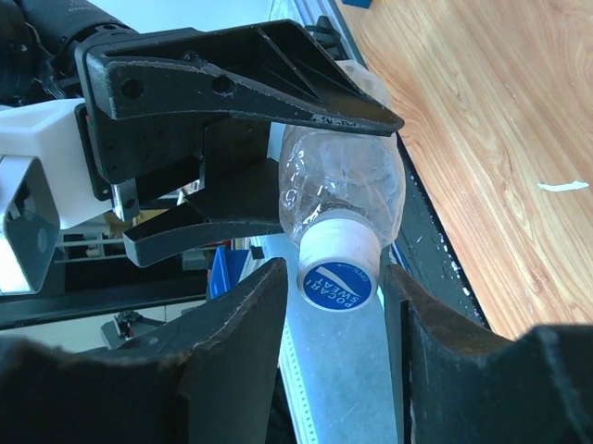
[INFO] the bottle at (x=341, y=168)_width (m): 0.053
[INFO] the white cap at (x=338, y=245) depth from viewpoint (m): 0.138
[INFO] true width of the white cap at (x=338, y=245) (m): 0.028
